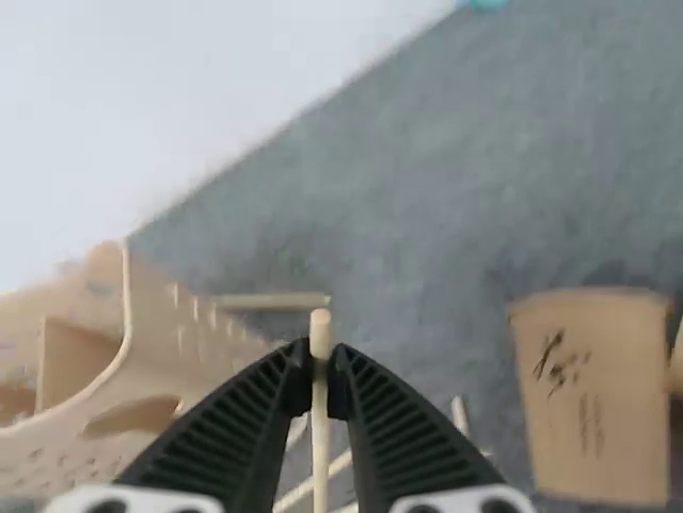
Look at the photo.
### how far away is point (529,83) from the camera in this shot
14.1 in

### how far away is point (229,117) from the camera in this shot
18.8 in

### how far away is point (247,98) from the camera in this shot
18.6 in

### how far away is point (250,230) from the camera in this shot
16.0 in

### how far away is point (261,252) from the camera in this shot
15.4 in

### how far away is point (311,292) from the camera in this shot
13.9 in

